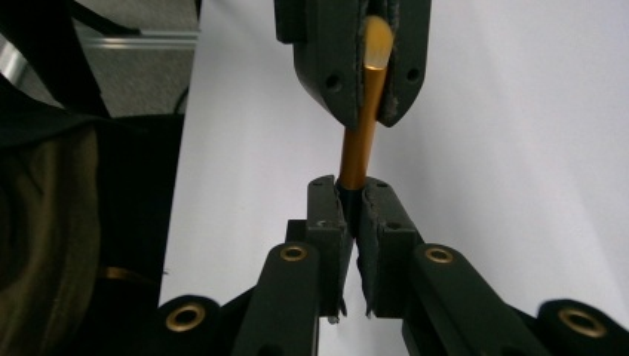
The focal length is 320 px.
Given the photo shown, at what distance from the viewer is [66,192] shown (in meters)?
0.28

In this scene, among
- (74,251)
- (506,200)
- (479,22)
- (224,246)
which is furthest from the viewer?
(479,22)

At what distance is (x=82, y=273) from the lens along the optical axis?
25.8 centimetres

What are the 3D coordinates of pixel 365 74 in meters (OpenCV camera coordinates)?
(0.013, -0.025, 0.079)

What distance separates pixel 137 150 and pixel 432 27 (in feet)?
1.08

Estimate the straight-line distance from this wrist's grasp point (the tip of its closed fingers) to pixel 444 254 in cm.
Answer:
4.7

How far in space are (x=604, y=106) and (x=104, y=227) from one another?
44.1cm

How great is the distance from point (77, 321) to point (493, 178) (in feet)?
1.08

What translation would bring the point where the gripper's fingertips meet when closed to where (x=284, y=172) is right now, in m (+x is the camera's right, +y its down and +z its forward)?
(-0.030, -0.010, 0.112)

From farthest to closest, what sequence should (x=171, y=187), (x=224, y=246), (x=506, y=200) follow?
(x=171, y=187) → (x=506, y=200) → (x=224, y=246)

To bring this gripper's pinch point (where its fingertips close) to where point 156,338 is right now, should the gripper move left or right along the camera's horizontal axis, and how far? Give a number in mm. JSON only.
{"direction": "left", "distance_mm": 35}

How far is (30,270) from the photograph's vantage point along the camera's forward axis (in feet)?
0.77

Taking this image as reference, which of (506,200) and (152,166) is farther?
(152,166)

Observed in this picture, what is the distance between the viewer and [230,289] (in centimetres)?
18.9

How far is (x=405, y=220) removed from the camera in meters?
0.08

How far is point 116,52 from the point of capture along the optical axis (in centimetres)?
109.6

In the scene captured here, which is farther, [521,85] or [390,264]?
[521,85]

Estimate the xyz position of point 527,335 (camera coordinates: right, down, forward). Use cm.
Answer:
(3.3, 2.4, 4.9)

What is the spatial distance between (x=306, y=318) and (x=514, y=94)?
0.935 feet

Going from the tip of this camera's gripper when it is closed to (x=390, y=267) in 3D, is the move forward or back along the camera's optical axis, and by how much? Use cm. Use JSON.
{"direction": "back", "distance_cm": 3.6}

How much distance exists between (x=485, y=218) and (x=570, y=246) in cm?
5.5

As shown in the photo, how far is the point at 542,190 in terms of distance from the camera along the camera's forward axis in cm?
22.6

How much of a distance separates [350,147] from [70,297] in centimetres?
27.3

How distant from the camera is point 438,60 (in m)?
0.28

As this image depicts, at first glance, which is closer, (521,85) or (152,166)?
(521,85)

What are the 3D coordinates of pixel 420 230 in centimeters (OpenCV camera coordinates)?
(6.9, 3.4, 20.9)

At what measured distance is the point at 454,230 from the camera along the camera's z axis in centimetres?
21.0
